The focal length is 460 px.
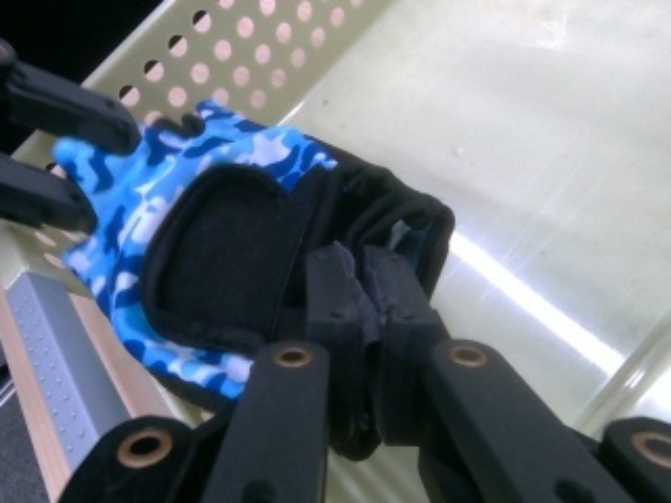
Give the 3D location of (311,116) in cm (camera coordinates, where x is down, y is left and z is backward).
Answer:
(-7.2, 1.3, -24.2)

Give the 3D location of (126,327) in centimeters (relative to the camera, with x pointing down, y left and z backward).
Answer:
(2.0, 5.3, -11.3)

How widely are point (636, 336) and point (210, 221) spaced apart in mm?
135

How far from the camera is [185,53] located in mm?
200

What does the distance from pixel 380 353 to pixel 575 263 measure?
0.11m

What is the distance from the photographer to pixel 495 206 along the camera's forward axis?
18.1cm

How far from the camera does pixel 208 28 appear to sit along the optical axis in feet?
0.66

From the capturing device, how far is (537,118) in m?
0.19

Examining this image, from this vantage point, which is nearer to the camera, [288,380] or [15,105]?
[288,380]

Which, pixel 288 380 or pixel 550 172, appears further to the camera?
pixel 550 172

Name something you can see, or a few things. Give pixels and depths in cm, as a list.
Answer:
- glove (183, 200): 13.3 cm

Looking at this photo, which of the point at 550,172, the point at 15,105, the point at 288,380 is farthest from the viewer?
the point at 550,172

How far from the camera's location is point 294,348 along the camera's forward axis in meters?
0.07

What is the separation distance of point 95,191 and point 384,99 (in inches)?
5.60

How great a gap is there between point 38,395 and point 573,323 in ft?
0.82

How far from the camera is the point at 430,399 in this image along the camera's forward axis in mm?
72

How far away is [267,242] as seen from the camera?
12.8 cm

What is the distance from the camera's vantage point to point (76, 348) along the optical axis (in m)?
0.13
